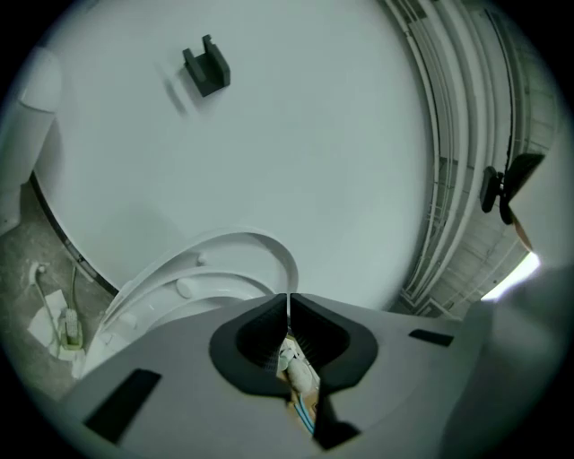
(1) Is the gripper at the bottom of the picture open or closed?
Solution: The gripper looks closed, with its two black fingertips nearly touching.
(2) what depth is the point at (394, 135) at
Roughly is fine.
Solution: 23 inches.
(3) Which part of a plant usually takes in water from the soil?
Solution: The roots
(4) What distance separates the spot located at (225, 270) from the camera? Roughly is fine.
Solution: 12 inches.
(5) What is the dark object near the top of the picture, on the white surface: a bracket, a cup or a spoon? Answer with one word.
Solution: Bracket
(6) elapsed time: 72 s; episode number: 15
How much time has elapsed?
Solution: The elapsed time is 72 seconds.
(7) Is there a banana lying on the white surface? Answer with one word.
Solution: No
